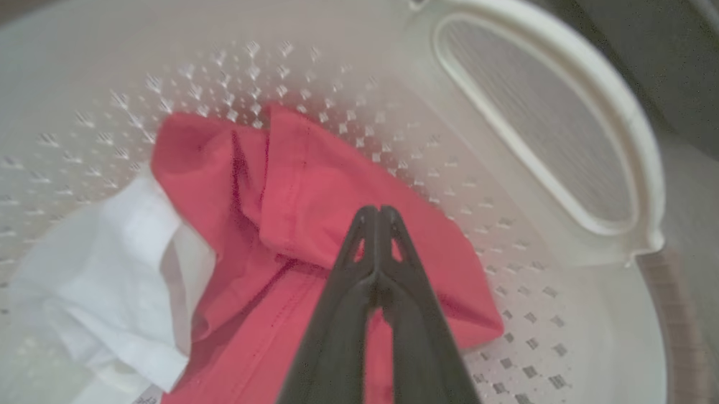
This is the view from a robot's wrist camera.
Operator: distance camera pixel 666,77
(Unit: centimeters) Round it.
Robot: 26
Operator: Is pixel 60,392 more than 30 centimetres from where the picture was taken?
Robot: no
Operator: When you look at this picture and think about how far things are from the camera, which would you say is nearer, pixel 700,38 or pixel 44,351?
Robot: pixel 44,351
Operator: From the camera's point of view, which is nearer: pixel 553,4 or pixel 89,392?
Robot: pixel 89,392
Operator: If you measured straight from pixel 700,38 to pixel 89,392 with a ruler, what would you get (centimeters)? Round it.
Robot: 45
Operator: What's the z-distance of pixel 205,141 from the camera (centimeters)? Round it.
Robot: 17
